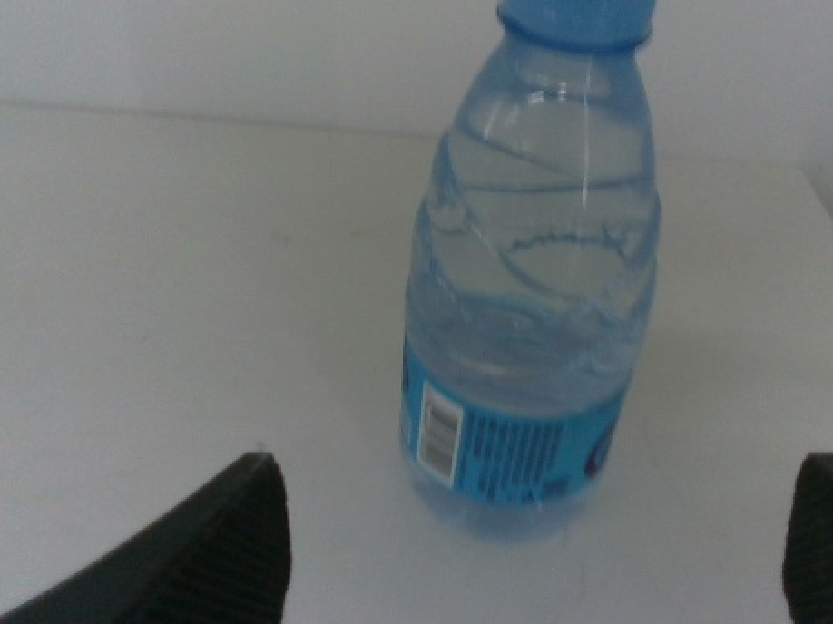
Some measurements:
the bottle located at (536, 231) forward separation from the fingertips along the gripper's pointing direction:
0.067 meters
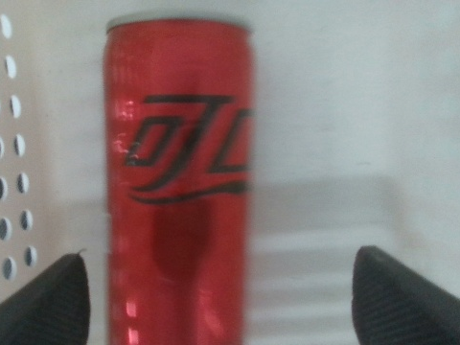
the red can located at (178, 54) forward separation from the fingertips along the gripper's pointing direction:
0.065 meters
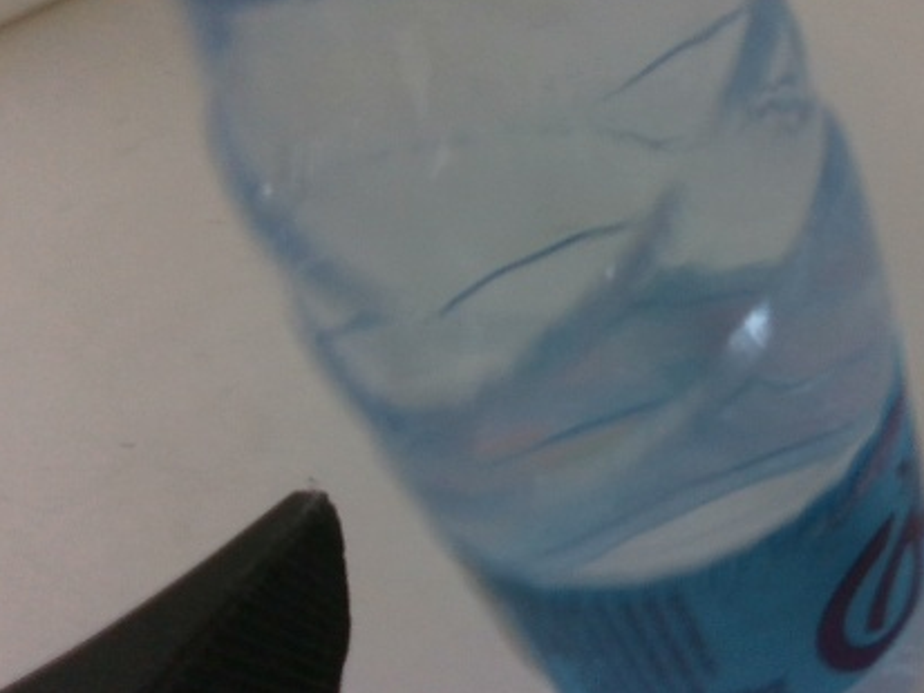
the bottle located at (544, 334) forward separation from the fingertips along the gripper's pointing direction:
0.104 meters
